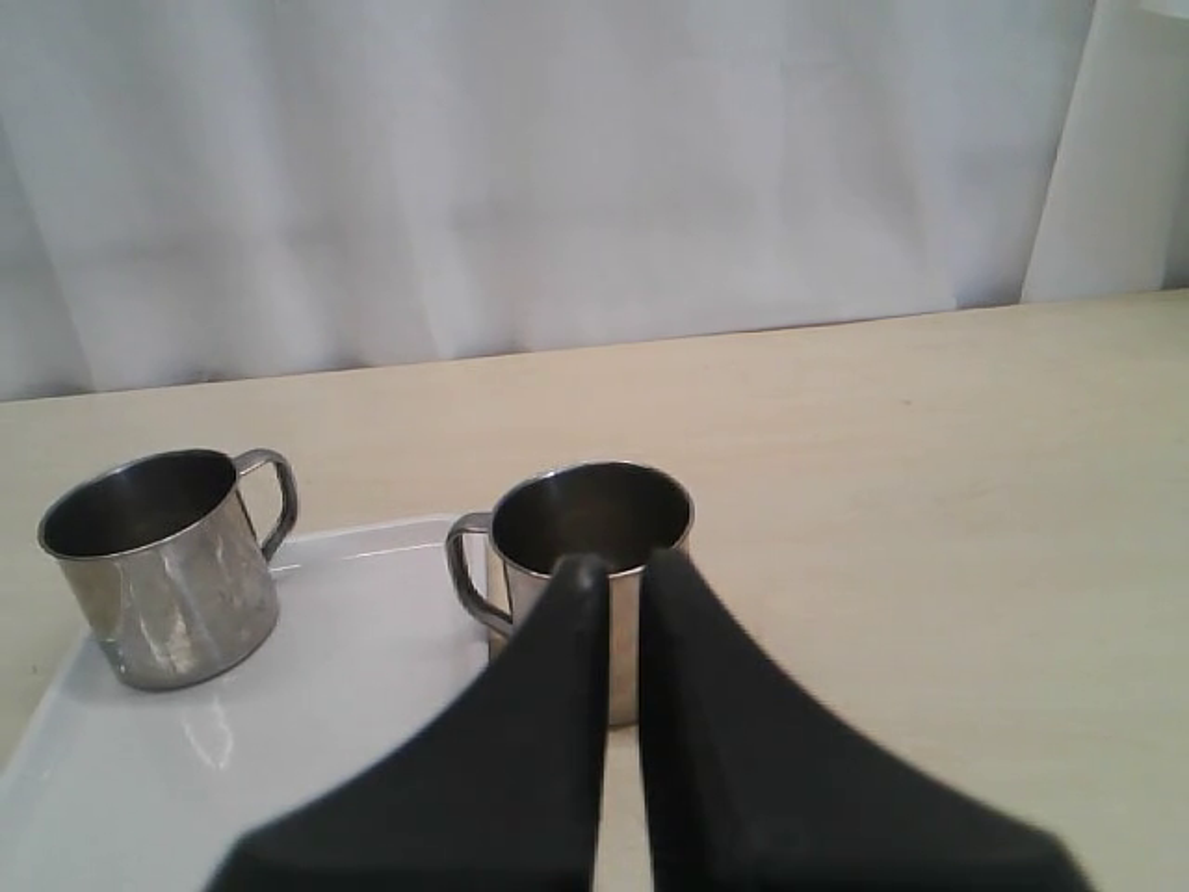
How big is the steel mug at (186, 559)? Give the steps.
True size ~ 11.2 cm
Endpoints: (84, 611), (297, 505)
Apparent size = sqrt((297 - 84)**2 + (611 - 505)**2) = 238 px
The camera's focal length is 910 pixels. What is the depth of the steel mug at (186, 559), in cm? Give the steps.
Distance from the camera = focal length * true size / apparent size = 910 * 11.2 / 238 = 42.8 cm
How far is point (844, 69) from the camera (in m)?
0.620
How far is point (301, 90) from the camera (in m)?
0.611
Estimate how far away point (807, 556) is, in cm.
46.4
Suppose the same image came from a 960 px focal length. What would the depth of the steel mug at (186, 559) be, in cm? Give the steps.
Distance from the camera = focal length * true size / apparent size = 960 * 11.2 / 238 = 45.2 cm
